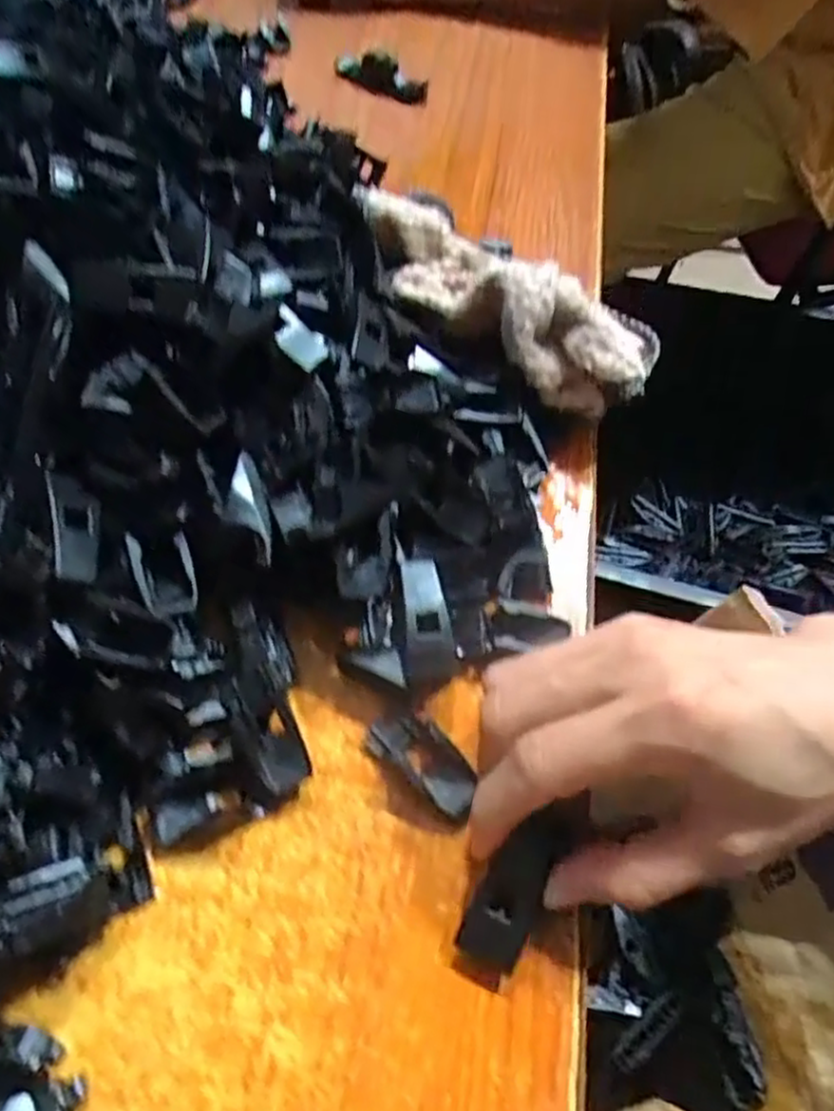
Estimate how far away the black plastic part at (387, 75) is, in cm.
49.9
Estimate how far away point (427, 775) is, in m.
0.239
